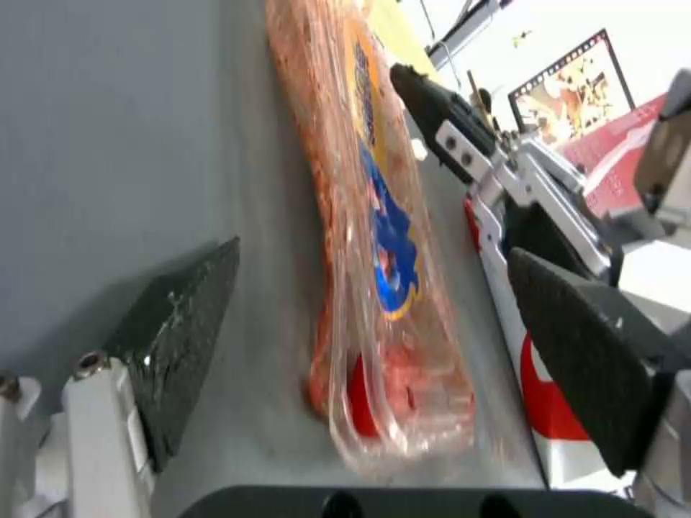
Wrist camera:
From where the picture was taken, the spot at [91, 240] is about 0.095 m away.
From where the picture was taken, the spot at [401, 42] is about 0.538 m away.
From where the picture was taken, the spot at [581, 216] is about 0.147 m away.
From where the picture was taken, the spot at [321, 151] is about 0.152 m away.
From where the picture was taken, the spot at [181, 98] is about 0.137 m away.
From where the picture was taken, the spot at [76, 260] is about 0.091 m away.
